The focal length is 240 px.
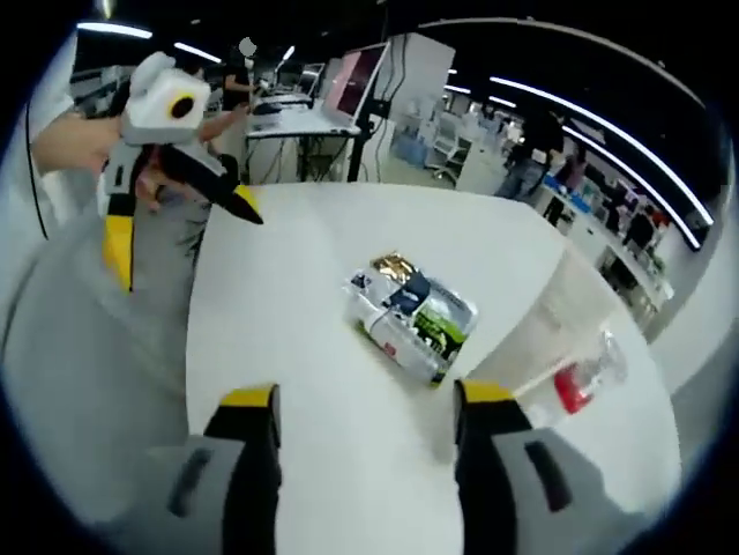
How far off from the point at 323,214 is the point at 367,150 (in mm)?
1665

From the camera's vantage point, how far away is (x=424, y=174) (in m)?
3.09

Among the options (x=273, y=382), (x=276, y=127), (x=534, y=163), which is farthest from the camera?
(x=534, y=163)

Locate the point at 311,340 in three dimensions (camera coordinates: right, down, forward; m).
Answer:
(-0.060, 0.069, 0.247)

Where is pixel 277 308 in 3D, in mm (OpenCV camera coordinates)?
(-104, 37, 268)

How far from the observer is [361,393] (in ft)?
0.71

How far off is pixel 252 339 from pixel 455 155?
3.33 meters

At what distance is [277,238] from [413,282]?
21.9 cm

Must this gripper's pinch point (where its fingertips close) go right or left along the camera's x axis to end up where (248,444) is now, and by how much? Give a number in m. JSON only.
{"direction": "left", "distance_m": 0.051}

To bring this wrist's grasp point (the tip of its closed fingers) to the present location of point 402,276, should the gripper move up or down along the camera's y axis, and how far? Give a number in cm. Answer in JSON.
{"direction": "up", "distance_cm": 5.4}

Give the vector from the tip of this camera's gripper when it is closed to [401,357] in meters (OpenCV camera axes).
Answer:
(0.023, 0.028, 0.108)

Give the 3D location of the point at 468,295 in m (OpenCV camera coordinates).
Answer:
(0.157, 0.030, 0.353)

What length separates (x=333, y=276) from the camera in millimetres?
324

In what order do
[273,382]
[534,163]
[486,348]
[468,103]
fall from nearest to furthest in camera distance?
[273,382], [486,348], [534,163], [468,103]

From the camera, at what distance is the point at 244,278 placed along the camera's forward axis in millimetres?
288

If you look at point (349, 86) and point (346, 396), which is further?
point (349, 86)

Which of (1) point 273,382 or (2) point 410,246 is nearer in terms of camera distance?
(1) point 273,382

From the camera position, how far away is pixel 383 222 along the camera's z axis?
1.498 ft

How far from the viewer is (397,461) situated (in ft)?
0.56

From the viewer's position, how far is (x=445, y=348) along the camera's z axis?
270 mm

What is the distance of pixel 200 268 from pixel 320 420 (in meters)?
0.25

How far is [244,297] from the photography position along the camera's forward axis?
0.27 meters

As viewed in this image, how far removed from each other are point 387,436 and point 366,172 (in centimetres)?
203.5

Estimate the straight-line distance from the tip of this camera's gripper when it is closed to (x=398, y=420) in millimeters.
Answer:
112

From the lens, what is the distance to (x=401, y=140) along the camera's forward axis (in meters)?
3.20

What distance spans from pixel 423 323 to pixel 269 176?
1.83m

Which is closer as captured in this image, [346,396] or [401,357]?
[346,396]
